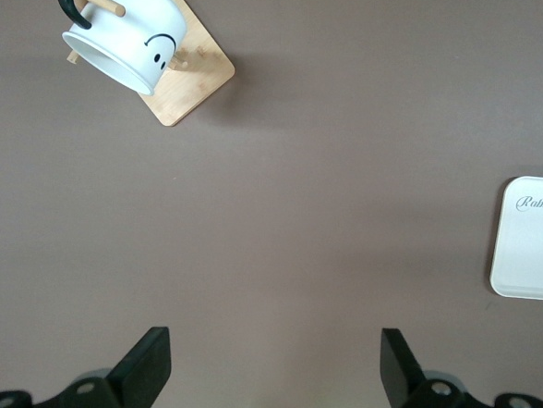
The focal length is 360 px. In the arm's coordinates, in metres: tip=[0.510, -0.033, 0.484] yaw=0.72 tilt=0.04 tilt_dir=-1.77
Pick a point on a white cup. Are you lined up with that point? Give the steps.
White cup: pixel (132, 46)
Where the gripper would land: (301, 216)
Gap right in the image: about -0.152 m
Gap up in the image: about 0.203 m
Image right, in the arm's axes = (cos(yaw), sin(yaw)) = (cos(0.72), sin(0.72)) = (0.752, 0.659)
Image up, in the arm's axes = (-sin(yaw), cos(yaw)) = (-0.659, 0.752)
Move = gap right * image right + gap up * image up = -0.152 * (0.752, 0.659) + 0.203 * (-0.659, 0.752) = (-0.248, 0.052) m
New position = tip + move = (0.510, -0.033) + (-0.248, 0.052) = (0.262, 0.019) m
Length of the move = sqrt((-0.248)^2 + 0.052^2) = 0.253 m
Lined up (within 0.02 m)? 0.253 >= 0.02, so no
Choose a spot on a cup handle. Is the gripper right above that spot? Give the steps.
Cup handle: pixel (65, 4)
Where the gripper would land: (301, 216)
Gap right in the image: about -0.194 m
Gap up in the image: about 0.228 m
Image right, in the arm's axes = (cos(yaw), sin(yaw)) = (cos(0.72), sin(0.72)) = (0.752, 0.659)
Image up, in the arm's axes = (-sin(yaw), cos(yaw)) = (-0.659, 0.752)
Move = gap right * image right + gap up * image up = -0.194 * (0.752, 0.659) + 0.228 * (-0.659, 0.752) = (-0.296, 0.044) m
New position = tip + move = (0.510, -0.033) + (-0.296, 0.044) = (0.214, 0.011) m
Length of the move = sqrt((-0.296)^2 + 0.044^2) = 0.299 m
Lined up (within 0.02 m)? 0.299 >= 0.02, so no
